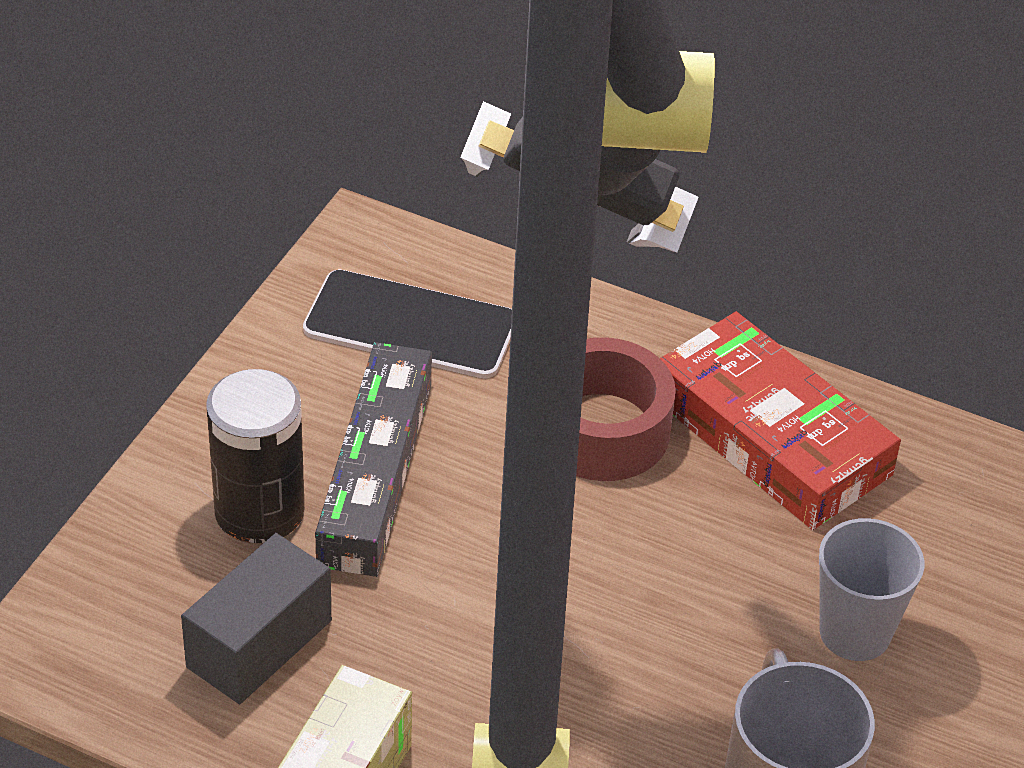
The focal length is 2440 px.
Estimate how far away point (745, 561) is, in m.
1.783
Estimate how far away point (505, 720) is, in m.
1.482
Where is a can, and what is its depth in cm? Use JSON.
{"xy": [256, 455], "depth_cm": 170.4}
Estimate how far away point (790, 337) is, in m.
3.210
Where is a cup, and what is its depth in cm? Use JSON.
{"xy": [868, 572], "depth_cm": 173.3}
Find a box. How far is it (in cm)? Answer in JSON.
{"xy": [779, 420], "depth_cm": 182.6}
